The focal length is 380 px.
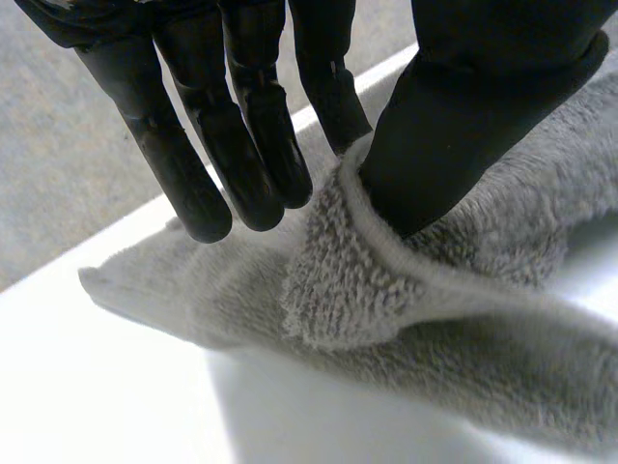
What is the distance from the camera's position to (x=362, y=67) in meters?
0.72

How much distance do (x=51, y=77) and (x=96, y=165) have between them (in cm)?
12.8

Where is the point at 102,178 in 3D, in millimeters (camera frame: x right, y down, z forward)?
(-318, -87, 578)

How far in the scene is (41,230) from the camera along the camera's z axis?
560mm

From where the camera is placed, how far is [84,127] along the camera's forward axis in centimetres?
55.1

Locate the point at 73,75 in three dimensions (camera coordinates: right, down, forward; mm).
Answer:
(-333, -225, 529)

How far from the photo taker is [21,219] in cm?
54.7

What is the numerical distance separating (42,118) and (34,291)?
240 millimetres

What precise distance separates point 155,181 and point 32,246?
0.20 meters

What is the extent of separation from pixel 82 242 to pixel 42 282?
0.329 feet

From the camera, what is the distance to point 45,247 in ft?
1.87

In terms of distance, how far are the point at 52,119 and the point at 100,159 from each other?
3.08 inches

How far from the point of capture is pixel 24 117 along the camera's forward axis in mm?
517

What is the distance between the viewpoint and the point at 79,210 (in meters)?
0.58

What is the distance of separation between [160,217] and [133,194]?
108 mm

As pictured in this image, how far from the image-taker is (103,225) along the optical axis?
59.3cm

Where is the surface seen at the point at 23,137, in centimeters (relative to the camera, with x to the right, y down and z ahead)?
(-39.8, -13.6, 52.2)

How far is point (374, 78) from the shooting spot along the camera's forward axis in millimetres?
655
